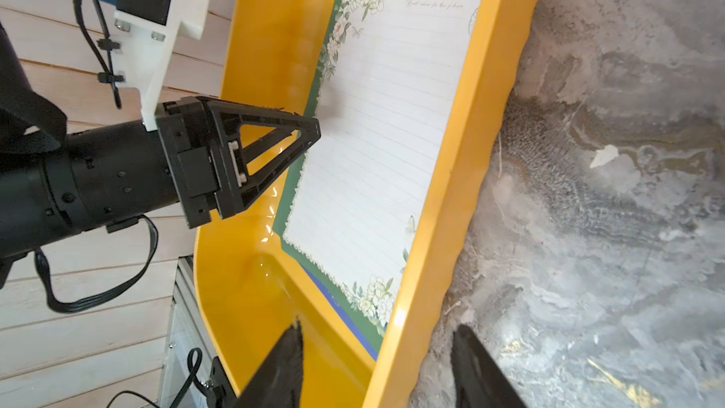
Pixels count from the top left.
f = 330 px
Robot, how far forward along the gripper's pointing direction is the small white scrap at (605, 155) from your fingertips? 7.7 centimeters along the approach axis.
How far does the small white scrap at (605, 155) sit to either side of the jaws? Looks like 10.4 centimeters to the right.
